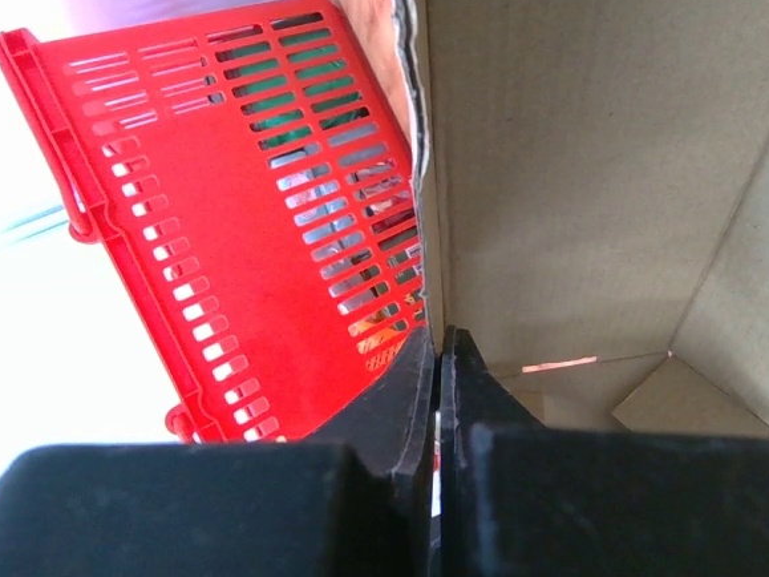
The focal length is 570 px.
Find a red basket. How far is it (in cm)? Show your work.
Position in the image: (210, 118)
Edge pixels: (109, 253), (397, 129)
Apparent span = √((397 - 109)² + (253 - 129)²) = 314 px
Physical span ≈ 23.1 cm
Depth = focal length · physical span / apparent span = 570 · 23.1 / 314 = 41.9 cm
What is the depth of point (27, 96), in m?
0.377
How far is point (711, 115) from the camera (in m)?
0.151
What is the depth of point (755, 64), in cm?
14.1
